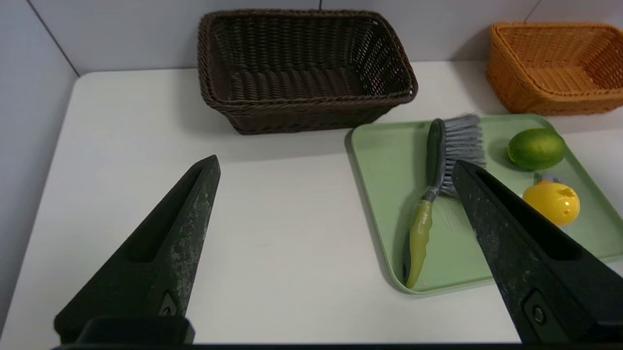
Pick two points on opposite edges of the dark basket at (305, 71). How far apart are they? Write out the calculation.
Actual span ≈ 29.5 cm
Edges: (199, 74), (409, 64)
Span in pixels = √((409 − 199)² + (74 − 64)²) = 210 px
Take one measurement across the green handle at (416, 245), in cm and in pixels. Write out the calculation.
Actual span ≈ 11.7 cm
Edges: (409, 287), (425, 199)
Span in pixels = √((425 − 409)² + (287 − 199)²) = 89 px
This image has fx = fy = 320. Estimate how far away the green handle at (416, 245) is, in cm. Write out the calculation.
Distance from the camera = focal length × actual span / span in pixels = 320 × 11.7 / 89 = 42.1 cm
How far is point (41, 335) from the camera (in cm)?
32.6
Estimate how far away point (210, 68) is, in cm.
41.2
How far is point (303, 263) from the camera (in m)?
0.392
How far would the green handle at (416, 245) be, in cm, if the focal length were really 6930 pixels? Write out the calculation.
Distance from the camera = focal length × actual span / span in pixels = 6930 × 11.7 / 89 = 911.0 cm
